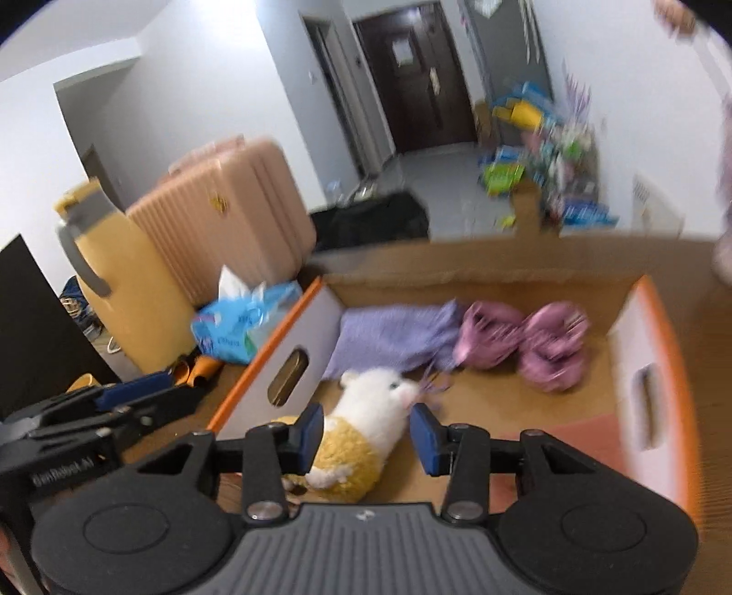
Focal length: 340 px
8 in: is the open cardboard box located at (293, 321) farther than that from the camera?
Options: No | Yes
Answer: Yes
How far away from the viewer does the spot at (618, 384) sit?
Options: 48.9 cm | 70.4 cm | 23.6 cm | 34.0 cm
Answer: 23.6 cm
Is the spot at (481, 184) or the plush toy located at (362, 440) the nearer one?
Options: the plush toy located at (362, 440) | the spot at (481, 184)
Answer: the plush toy located at (362, 440)
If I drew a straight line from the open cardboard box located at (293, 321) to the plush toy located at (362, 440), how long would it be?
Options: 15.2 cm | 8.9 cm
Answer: 15.2 cm
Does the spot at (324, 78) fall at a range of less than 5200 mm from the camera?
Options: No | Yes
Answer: Yes
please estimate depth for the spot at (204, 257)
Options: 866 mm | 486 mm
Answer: 486 mm
